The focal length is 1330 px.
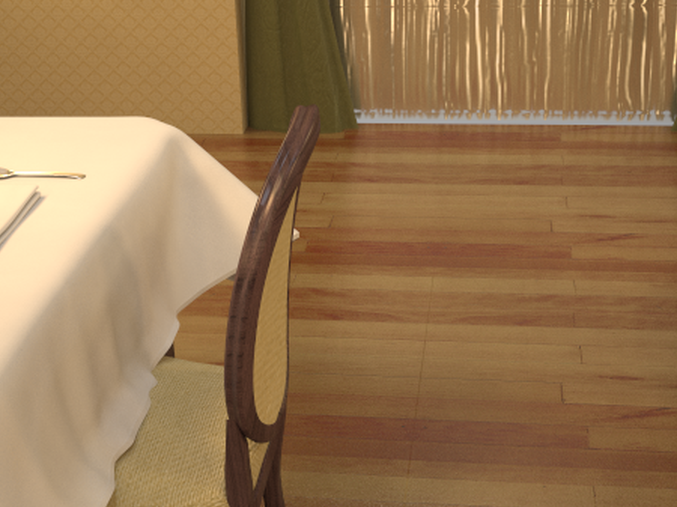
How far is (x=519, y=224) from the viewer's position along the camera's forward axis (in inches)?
151

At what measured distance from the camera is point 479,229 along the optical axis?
3809 millimetres

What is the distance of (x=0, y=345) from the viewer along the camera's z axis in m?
1.64

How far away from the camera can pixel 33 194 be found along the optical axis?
2069 mm

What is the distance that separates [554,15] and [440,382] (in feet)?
6.25

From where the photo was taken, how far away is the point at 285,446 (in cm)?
280

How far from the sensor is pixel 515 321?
3288 mm

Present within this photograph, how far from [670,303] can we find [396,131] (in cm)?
149

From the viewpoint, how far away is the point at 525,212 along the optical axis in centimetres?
391

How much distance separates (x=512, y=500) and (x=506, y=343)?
2.10ft

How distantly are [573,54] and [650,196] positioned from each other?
76 cm

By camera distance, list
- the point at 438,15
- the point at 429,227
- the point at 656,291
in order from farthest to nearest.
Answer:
the point at 438,15 → the point at 429,227 → the point at 656,291

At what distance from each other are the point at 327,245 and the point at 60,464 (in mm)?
2065

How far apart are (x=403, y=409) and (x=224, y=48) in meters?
1.96

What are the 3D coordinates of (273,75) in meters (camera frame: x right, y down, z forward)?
(-0.22, -0.61, 4.55)

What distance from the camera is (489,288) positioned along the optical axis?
11.4 ft

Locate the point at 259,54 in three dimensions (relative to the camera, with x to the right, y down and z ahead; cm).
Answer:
(-27, -68, 454)

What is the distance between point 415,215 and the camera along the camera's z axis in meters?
3.91

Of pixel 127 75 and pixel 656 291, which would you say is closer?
pixel 656 291

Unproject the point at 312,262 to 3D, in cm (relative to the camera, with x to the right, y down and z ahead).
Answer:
(-7, 2, 364)

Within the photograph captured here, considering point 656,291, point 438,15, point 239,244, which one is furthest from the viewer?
point 438,15

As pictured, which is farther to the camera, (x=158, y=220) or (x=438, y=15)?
(x=438, y=15)
